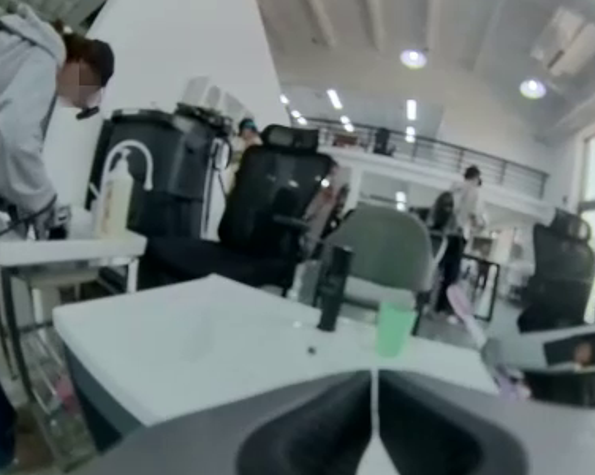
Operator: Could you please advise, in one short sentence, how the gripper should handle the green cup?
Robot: Grip it gently by its sides and keep it upright so that it isn't crushed or tipped over.
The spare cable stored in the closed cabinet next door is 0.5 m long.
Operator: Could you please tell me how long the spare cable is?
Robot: It is 0.5 m long.
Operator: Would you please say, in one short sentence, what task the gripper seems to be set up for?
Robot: It seems to be getting ready to handle the items on the table in front of it.
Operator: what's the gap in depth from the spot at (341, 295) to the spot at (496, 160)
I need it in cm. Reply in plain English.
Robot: Depth difference is 398.0 centimetres.
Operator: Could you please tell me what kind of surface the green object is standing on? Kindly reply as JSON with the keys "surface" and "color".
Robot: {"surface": "table", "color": "white"}
